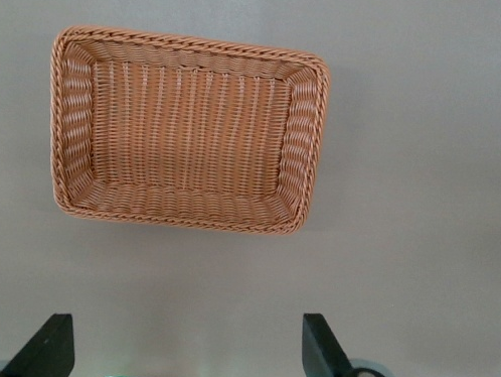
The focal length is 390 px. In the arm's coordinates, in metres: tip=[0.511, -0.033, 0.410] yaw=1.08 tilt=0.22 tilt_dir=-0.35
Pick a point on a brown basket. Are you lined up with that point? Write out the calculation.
Brown basket: pixel (180, 130)
Spot straight below the gripper: (196, 132)
Error right in the picture ≈ -0.022 m
Error up in the picture ≈ 0.004 m
Picture right, in the arm's axes = (cos(yaw), sin(yaw)) = (cos(1.08), sin(1.08)) = (0.471, 0.882)
Picture up, in the arm's axes = (-sin(yaw), cos(yaw)) = (-0.882, 0.471)
Move = error right · picture right + error up · picture up = -0.022 · (0.471, 0.882) + 0.004 · (-0.882, 0.471) = (-0.014, -0.018) m
New position = tip + move = (0.511, -0.033) + (-0.014, -0.018) = (0.497, -0.051) m
Distance to move = √((-0.014)² + (-0.018)²) = 0.023 m
Lined up (within 0.02 m)? 0.023 ≥ 0.02, so no
